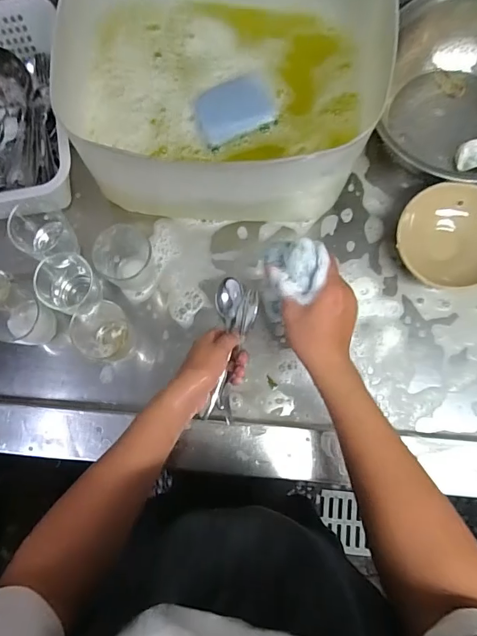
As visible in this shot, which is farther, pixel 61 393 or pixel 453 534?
pixel 61 393

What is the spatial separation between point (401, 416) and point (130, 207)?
0.484 meters

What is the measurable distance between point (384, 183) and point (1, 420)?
2.190 feet

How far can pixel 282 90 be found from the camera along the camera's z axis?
0.594 meters

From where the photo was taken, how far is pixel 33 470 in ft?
3.389

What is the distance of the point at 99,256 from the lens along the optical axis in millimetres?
568

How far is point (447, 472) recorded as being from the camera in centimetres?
54.6

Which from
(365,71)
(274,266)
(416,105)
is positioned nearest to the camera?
(274,266)

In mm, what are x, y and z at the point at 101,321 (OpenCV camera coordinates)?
(-204, 7, 607)

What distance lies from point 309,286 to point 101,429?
0.340 metres

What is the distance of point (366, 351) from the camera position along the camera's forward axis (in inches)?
23.86

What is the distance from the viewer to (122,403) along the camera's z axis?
612mm

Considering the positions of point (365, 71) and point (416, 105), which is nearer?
point (365, 71)

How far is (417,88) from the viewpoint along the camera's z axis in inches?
27.16

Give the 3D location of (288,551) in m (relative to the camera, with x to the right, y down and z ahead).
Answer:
(0.040, 0.191, 0.329)

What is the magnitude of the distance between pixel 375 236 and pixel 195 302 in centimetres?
27.6

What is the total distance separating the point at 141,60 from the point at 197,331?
0.374 metres

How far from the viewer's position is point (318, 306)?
470mm

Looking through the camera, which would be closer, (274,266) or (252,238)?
(274,266)

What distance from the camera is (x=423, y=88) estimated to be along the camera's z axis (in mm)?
689

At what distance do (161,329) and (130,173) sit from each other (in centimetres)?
21.7

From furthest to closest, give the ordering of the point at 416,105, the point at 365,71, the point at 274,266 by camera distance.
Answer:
the point at 416,105 > the point at 365,71 > the point at 274,266

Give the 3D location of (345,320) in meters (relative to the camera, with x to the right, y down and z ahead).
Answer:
(0.114, 0.006, 0.477)
